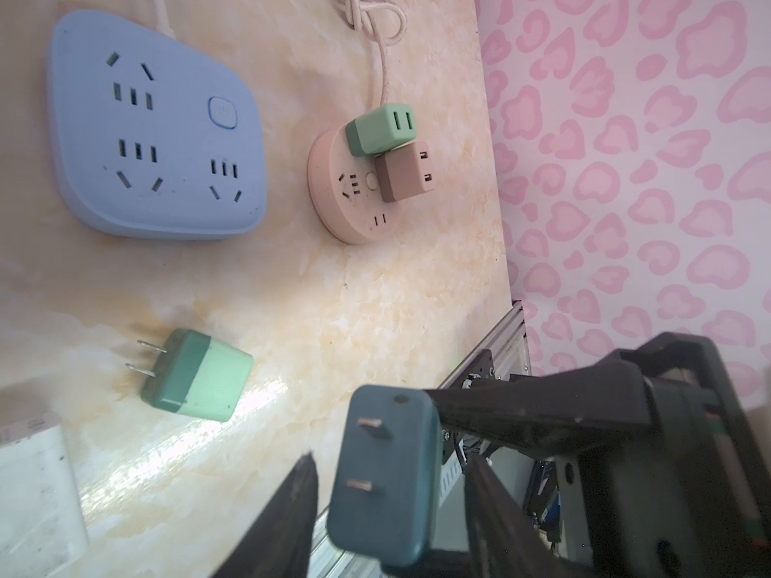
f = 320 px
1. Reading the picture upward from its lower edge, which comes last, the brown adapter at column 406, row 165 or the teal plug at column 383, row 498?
the brown adapter
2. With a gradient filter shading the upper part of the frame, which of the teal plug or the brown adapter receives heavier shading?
the brown adapter
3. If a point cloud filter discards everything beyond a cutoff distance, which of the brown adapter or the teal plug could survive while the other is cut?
the teal plug
